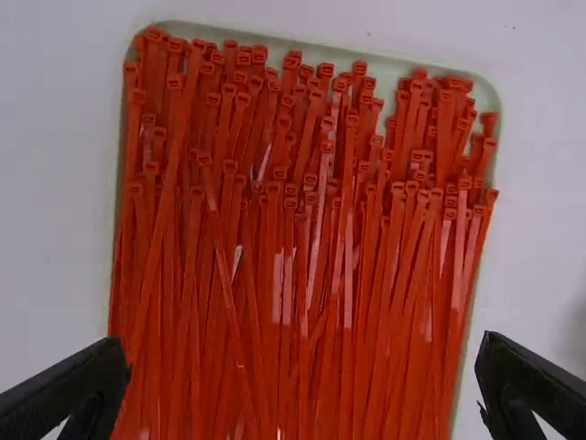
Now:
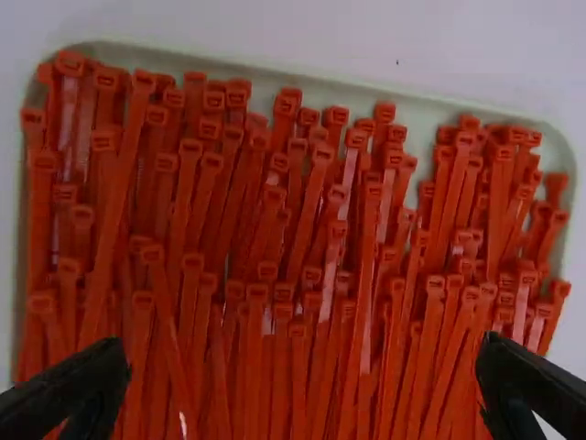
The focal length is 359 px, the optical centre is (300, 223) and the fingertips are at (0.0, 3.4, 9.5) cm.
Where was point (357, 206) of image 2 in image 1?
[341, 132]
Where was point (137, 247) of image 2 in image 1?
[194, 156]
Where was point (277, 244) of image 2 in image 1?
[286, 156]
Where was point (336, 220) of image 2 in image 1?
[326, 140]
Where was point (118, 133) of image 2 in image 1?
[183, 78]
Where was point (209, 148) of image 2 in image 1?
[240, 90]
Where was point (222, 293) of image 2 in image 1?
[249, 189]
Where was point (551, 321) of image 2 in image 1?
[486, 218]
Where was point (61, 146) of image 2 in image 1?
[147, 88]
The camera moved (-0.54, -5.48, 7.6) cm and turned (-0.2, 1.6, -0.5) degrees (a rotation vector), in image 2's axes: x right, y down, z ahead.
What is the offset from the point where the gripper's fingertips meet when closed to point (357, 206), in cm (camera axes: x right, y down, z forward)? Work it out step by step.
In image 1: (341, 132)
Lens distortion: small
With the camera's turn undone = (341, 132) rotated by (0.2, -1.6, 0.5) degrees = (332, 131)
Parallax in y = 131 - 206 = -75 px
Pixels from centre = 131 - 223 = -92 px
Depth = (focal length * move down - pixels from centre * move ahead) / parallax = (359 * (-5.48) - (-92) * 7.6) / (-75) = (-1967.32 - (-699.2)) / (-75) = -1268.12 / (-75) = 16.9 cm
Right of the camera = (x - centre x) * depth / focal length = (357 - 300) * 16.9 / 359 = 2.7 cm
Down from the camera = (y - centre y) * depth / focal length = (206 - 223) * 16.9 / 359 = -0.8 cm
Offset = (right, down, depth) - fingertips = (2.7, -0.8, 16.9) - (0.0, 3.4, 9.5) = (2.7, -4.2, 7.4) cm
Would closing now pinch that exact spot? no
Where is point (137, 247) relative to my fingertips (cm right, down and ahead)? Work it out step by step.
In image 1: (194, 156)
Lens distortion: small
With the camera's turn undone = (194, 156) rotated by (0.2, -1.6, 0.5) degrees = (184, 153)
Parallax in y = 153 - 247 = -94 px
Pixels from centre = 153 - 223 = -70 px
Depth = (focal length * move down - pixels from centre * move ahead) / parallax = (359 * (-5.48) - (-70) * 7.6) / (-94) = (-1967.32 - (-532)) / (-94) = -1435.32 / (-94) = 15.3 cm
Right of the camera = (x - centre x) * depth / focal length = (137 - 300) * 15.3 / 359 = -6.9 cm
Down from the camera = (y - centre y) * depth / focal length = (247 - 223) * 15.3 / 359 = 1.0 cm
Offset = (right, down, depth) - fingertips = (-6.9, 1.0, 15.3) - (0.0, 3.4, 9.5) = (-6.9, -2.4, 5.8) cm
Would closing now pinch that exact spot? no
